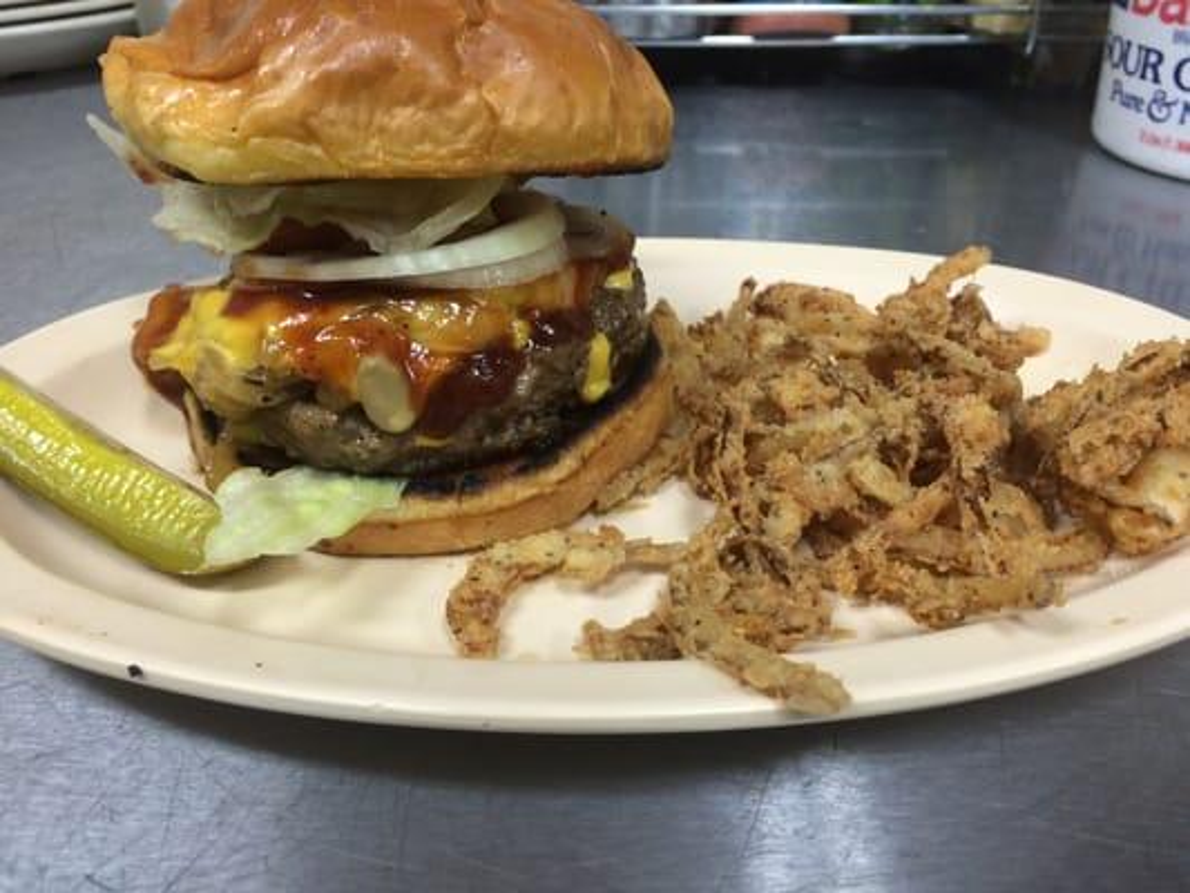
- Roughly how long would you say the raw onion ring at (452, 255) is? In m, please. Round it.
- 0.07 metres.
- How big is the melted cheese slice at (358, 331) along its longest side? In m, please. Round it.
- 0.10 metres.
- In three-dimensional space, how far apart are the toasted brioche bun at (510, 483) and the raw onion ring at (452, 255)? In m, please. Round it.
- 0.05 metres.
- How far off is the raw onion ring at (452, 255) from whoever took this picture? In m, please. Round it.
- 0.39 metres.
